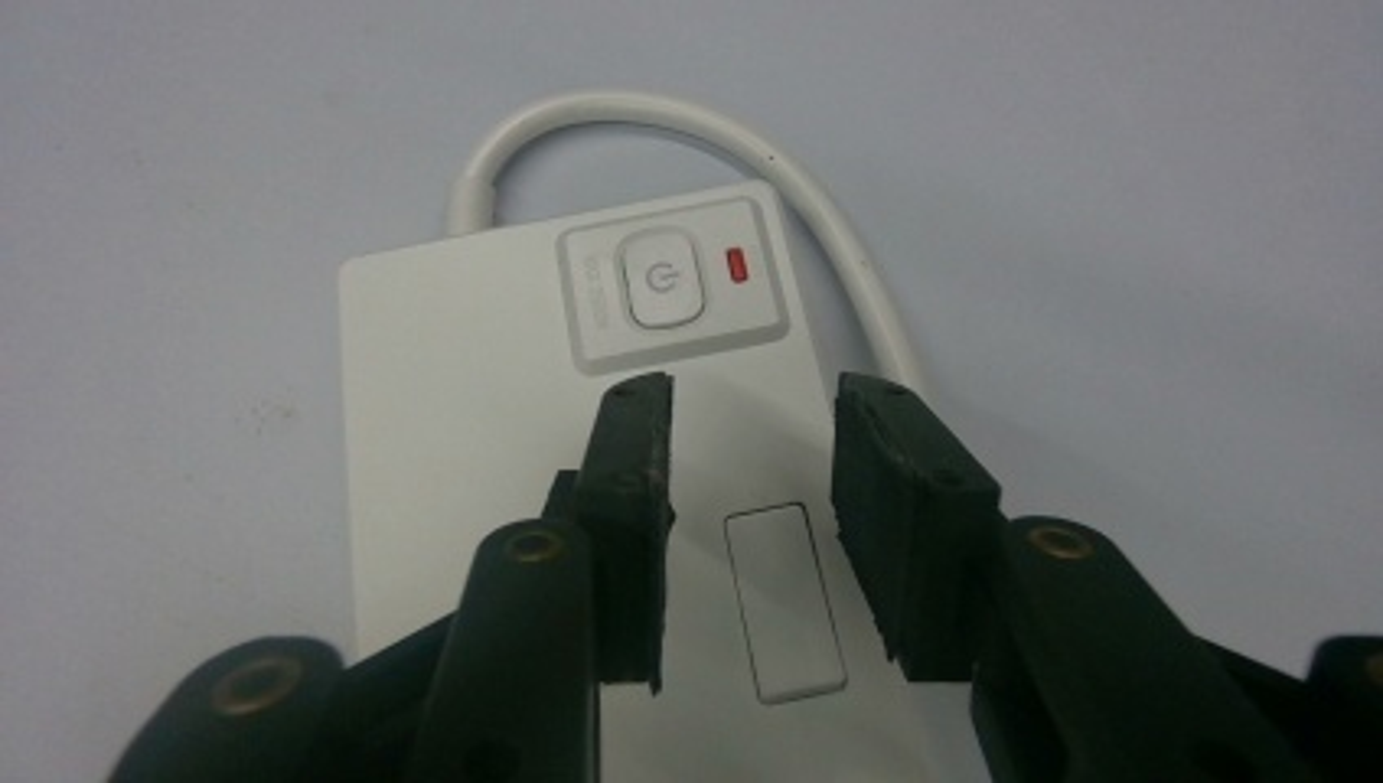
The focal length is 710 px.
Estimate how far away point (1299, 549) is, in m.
0.135
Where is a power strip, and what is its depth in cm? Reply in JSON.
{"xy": [507, 318], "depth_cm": 12.8}
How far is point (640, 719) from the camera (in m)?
0.108
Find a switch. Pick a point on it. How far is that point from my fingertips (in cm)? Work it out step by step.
Where the fingertips would meet: pixel (746, 432), depth ≈ 11.2 cm
Switch: pixel (660, 269), depth ≈ 12.7 cm
Forward = object depth - fingertip depth = 12.7 - 11.2 = 1.5 cm
Right of the fingertips ≈ -1.4 cm
Down from the fingertips ≈ -2.8 cm
Total distance = sqrt(forward^2 + right^2 + down^2) = sqrt(1.5^2 + (-1.4)^2 + (-2.8)^2) = 3.5 cm
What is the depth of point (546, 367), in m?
0.125
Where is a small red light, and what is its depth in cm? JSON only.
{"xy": [732, 252], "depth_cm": 12.8}
